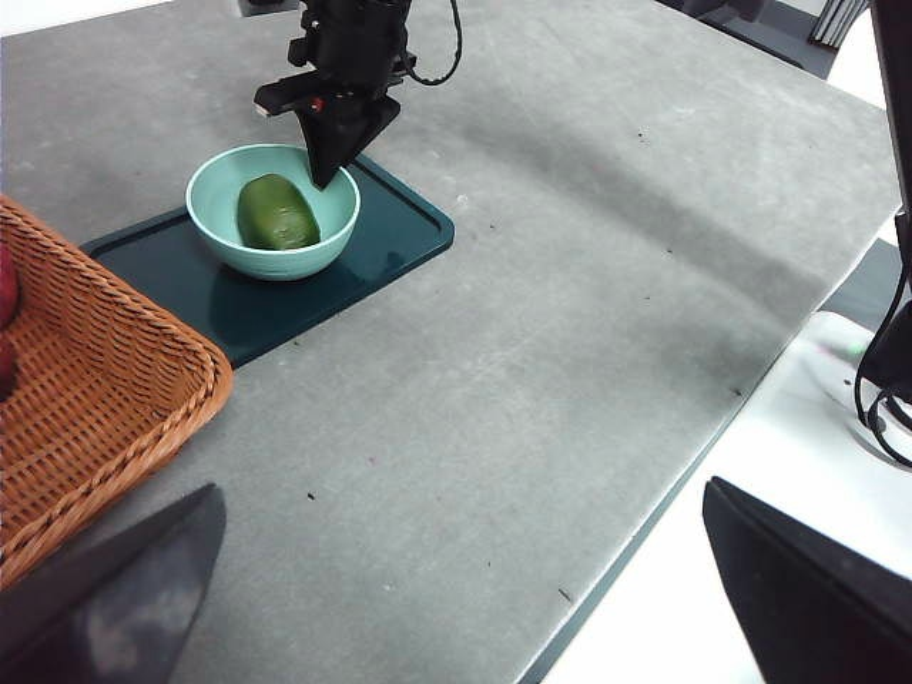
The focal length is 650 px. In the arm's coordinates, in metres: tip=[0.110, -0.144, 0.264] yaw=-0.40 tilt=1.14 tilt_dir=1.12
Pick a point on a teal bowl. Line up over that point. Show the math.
Teal bowl: pixel (305, 257)
Spot straight below the gripper: below the picture
Gap right in the picture ~ -0.096 m
Gap up in the picture ~ 0.306 m
Picture right, in the arm's axes = (cos(yaw), sin(yaw)) = (cos(-0.40), sin(-0.40)) = (0.921, -0.389)
Picture up, in the arm's axes = (-sin(yaw), cos(yaw)) = (0.389, 0.921)
Move = gap right * picture right + gap up * picture up = -0.096 * (0.921, -0.389) + 0.306 * (0.389, 0.921) = (0.031, 0.319) m
Goal = tip + move = (0.110, -0.144) + (0.031, 0.319) = (0.141, 0.175) m
Length of the move = sqrt(0.031**2 + 0.319**2) = 0.321 m
Lined up before moving (within 0.02 m)? 0.321 >= 0.02, so no
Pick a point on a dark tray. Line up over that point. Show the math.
Dark tray: pixel (385, 242)
Spot straight below the gripper: below the picture
Gap right in the picture ~ -0.044 m
Gap up in the picture ~ 0.379 m
Picture right, in the arm's axes = (cos(yaw), sin(yaw)) = (cos(-0.40), sin(-0.40)) = (0.921, -0.389)
Picture up, in the arm's axes = (-sin(yaw), cos(yaw)) = (0.389, 0.921)
Move = gap right * picture right + gap up * picture up = -0.044 * (0.921, -0.389) + 0.379 * (0.389, 0.921) = (0.107, 0.366) m
Goal = tip + move = (0.110, -0.144) + (0.107, 0.366) = (0.217, 0.222) m
Length of the move = sqrt(0.107**2 + 0.366**2) = 0.381 m
Lined up before moving (within 0.02 m)? 0.381 >= 0.02, so no
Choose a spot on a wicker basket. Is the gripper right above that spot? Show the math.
Wicker basket: pixel (84, 371)
Spot straight below the gripper: below the picture
Gap right in the picture ~ -0.226 m
Gap up in the picture ~ 0.221 m
Picture right, in the arm's axes = (cos(yaw), sin(yaw)) = (cos(-0.40), sin(-0.40)) = (0.921, -0.389)
Picture up, in the arm's axes = (-sin(yaw), cos(yaw)) = (0.389, 0.921)
Move = gap right * picture right + gap up * picture up = -0.226 * (0.921, -0.389) + 0.221 * (0.389, 0.921) = (-0.122, 0.291) m
Goal = tip + move = (0.110, -0.144) + (-0.122, 0.291) = (-0.012, 0.147) m
Length of the move = sqrt((-0.122)**2 + 0.291**2) = 0.316 m
Lined up (within 0.02 m)? 0.316 >= 0.02, so no
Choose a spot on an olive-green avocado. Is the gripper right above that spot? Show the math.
Olive-green avocado: pixel (277, 211)
Spot straight below the gripper: below the picture
Gap right in the picture ~ -0.123 m
Gap up in the picture ~ 0.347 m
Picture right, in the arm's axes = (cos(yaw), sin(yaw)) = (cos(-0.40), sin(-0.40)) = (0.921, -0.389)
Picture up, in the arm's axes = (-sin(yaw), cos(yaw)) = (0.389, 0.921)
Move = gap right * picture right + gap up * picture up = -0.123 * (0.921, -0.389) + 0.347 * (0.389, 0.921) = (0.022, 0.367) m
Goal = tip + move = (0.110, -0.144) + (0.022, 0.367) = (0.132, 0.223) m
Length of the move = sqrt(0.022**2 + 0.367**2) = 0.368 m
Lined up (within 0.02 m)? 0.368 >= 0.02, so no
